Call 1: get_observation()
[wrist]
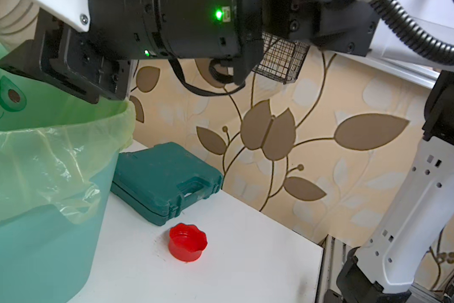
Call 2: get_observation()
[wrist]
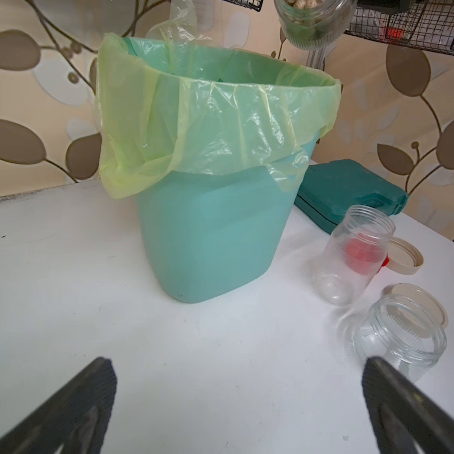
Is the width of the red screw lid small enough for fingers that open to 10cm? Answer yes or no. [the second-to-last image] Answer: Yes
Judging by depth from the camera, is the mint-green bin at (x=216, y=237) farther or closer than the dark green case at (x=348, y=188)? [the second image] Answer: closer
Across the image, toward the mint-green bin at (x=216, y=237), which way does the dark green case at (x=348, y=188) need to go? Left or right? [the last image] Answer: left
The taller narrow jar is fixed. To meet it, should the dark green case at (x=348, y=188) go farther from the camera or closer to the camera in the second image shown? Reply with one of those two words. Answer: closer
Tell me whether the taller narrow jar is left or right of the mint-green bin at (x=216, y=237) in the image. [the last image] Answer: right
